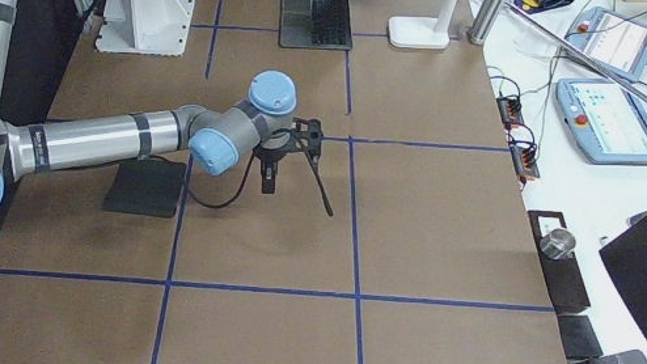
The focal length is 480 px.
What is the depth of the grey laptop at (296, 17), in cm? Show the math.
Actual size ≈ 10.1 cm
Edge pixels: (280, 17), (313, 17)
Apparent size = 313 - 280 = 33 px
Distance = focal length * actual size / apparent size = 480 * 10.1 / 33 = 146.9 cm
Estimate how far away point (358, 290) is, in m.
1.013
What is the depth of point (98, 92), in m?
1.332
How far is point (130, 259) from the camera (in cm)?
105.6
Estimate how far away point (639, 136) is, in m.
1.367
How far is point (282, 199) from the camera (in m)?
1.135
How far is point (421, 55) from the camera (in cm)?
141.4
